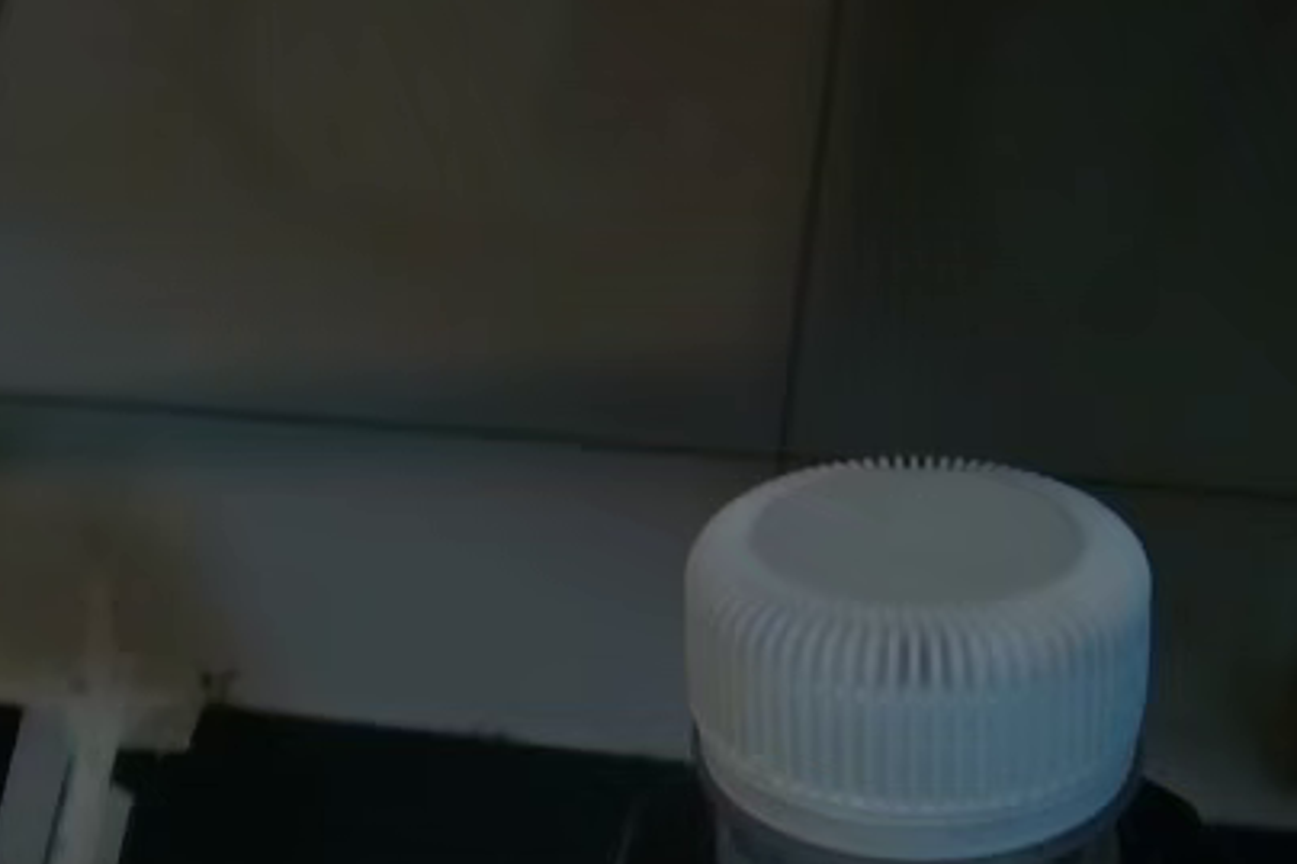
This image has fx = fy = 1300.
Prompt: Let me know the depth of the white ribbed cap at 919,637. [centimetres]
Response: 6.8 cm

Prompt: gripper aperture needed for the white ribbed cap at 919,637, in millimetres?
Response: 26 mm

